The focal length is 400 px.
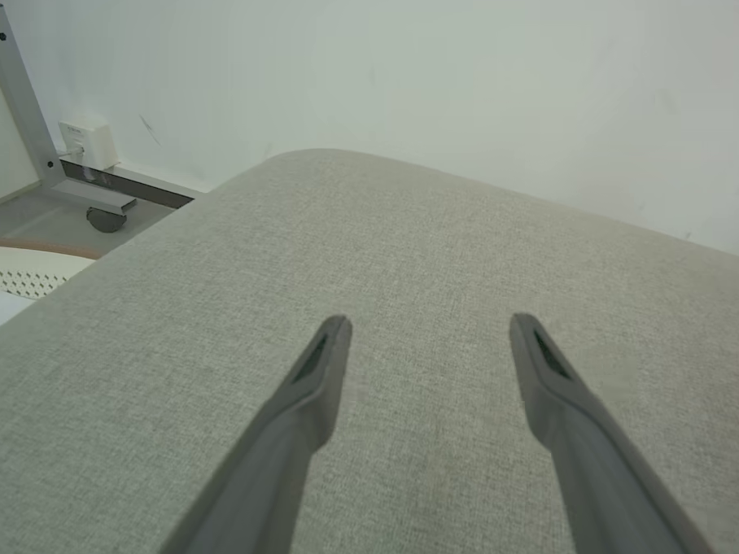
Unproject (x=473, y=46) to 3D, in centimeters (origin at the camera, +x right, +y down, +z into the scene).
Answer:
(14.5, -32.8, 54.6)

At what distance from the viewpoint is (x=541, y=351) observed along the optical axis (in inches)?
3.34

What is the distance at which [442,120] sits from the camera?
24.69 inches

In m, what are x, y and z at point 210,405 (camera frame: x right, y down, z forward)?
(-0.069, 0.056, 0.184)

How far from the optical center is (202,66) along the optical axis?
0.717 metres

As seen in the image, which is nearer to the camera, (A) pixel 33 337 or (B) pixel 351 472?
(B) pixel 351 472

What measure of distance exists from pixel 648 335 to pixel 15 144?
1016 mm

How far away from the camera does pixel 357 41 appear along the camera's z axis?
0.600m

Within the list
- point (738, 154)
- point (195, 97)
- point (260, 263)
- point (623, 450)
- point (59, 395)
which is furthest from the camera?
point (195, 97)

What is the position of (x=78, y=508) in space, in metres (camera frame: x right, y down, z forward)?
(-0.106, 0.084, 0.155)

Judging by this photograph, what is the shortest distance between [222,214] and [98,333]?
4.97 inches

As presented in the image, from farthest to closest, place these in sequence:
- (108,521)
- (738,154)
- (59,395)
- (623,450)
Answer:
(738,154), (59,395), (108,521), (623,450)

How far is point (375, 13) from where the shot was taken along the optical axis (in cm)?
56.7

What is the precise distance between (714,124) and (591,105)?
172 mm

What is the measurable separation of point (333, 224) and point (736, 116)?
584 mm

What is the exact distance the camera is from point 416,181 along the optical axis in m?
0.374

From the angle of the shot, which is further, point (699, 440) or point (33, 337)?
point (33, 337)

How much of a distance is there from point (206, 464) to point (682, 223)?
0.722m

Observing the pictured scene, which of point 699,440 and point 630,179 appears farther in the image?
point 630,179

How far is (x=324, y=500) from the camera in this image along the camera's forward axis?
155 millimetres

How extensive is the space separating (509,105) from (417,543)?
1.931 feet

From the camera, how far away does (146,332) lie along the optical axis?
8.56 inches

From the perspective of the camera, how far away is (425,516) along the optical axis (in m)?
0.151
